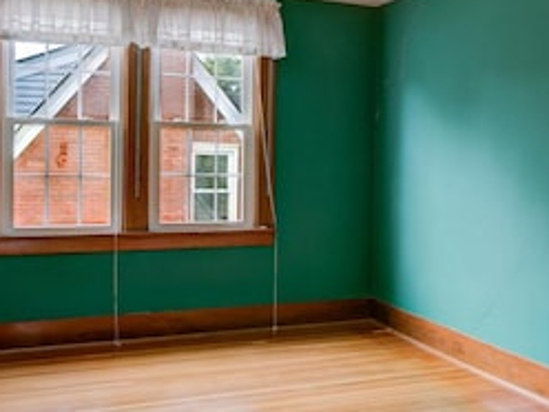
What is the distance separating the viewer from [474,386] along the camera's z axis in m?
4.08

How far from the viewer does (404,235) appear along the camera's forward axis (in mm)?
5284

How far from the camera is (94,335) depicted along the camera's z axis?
507cm

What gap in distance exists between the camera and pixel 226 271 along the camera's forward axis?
5362 mm

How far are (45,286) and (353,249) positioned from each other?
219 cm

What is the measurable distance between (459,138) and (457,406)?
1690 millimetres

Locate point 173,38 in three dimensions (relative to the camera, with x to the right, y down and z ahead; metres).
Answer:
(-0.66, -1.12, 4.99)

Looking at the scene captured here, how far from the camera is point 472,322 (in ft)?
14.6

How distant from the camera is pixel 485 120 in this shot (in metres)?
4.33

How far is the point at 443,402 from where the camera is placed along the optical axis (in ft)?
12.5

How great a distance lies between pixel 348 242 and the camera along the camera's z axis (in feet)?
18.5

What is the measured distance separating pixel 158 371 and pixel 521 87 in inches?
104

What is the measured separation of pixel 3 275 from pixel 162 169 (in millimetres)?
1210

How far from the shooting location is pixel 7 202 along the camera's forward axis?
16.1 ft

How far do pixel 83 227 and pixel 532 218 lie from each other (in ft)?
9.46

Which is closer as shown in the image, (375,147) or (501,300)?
(501,300)

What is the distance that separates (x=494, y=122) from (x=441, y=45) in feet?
2.67

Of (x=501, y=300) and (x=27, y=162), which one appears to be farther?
(x=27, y=162)

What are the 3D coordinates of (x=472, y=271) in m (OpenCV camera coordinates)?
(1.21, 0.40, 4.46)

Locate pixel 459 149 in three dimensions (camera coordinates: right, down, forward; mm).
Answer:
(1171, -358, 4594)
